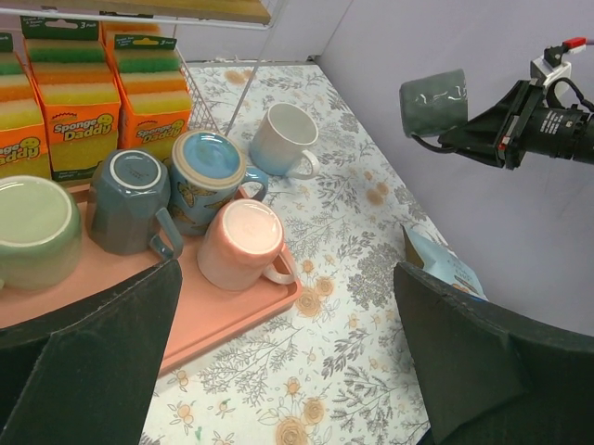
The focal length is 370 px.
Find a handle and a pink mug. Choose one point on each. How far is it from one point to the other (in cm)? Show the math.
Handle: at (158, 245), depth ≈ 41.5 cm
Pink mug: at (244, 238), depth ≈ 39.8 cm
Difference across the image ≈ 10.1 cm
Depth difference = 41.5 - 39.8 = 1.7 cm
Total distance = sqrt(difference across the image^2 + depth difference^2) = sqrt(10.1^2 + 1.7^2) = 10.2 cm
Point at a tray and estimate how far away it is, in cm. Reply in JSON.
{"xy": [213, 315], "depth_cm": 43.3}
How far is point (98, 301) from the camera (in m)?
0.097
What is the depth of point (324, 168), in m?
0.683
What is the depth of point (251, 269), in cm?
41.2
